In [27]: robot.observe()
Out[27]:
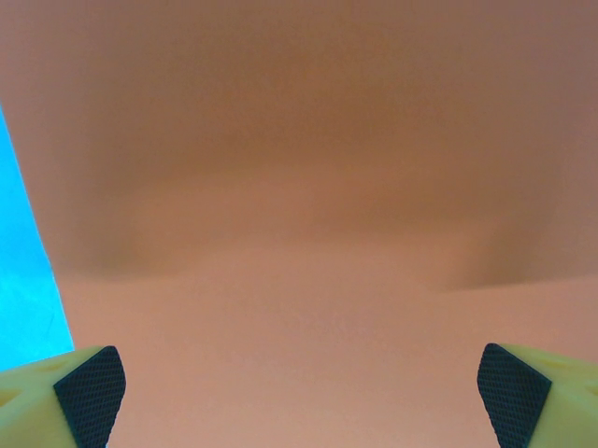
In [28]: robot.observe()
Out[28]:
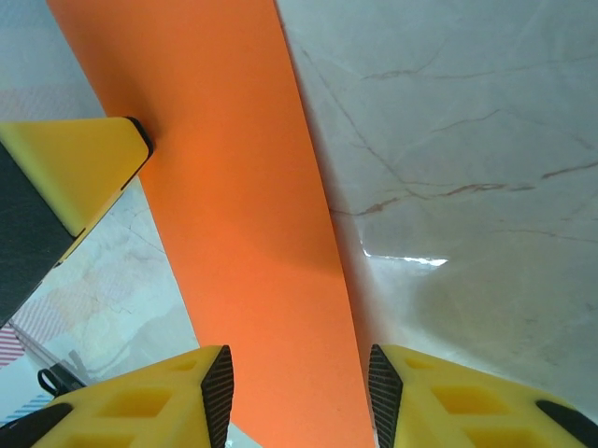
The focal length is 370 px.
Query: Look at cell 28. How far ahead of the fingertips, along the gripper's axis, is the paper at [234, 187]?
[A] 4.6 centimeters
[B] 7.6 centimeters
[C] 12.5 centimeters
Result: [A]
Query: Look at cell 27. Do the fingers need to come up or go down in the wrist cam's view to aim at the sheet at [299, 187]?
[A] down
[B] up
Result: [B]
